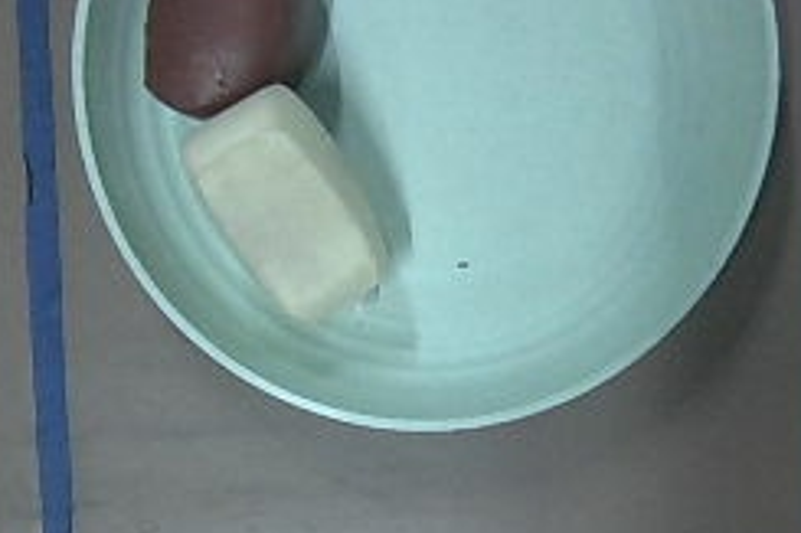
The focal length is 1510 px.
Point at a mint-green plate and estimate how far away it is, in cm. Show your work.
Location: (544, 83)
Edges: (73, 70), (776, 70)
Span in the image = 776 - 73 = 703 px
Real span: about 19.9 cm
Distance from the camera = focal length * real span / span in the image = 1510 * 19.9 / 703 = 42.7 cm
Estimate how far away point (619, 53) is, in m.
0.44
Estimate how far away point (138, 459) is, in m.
0.47
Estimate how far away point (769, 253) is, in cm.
45.0
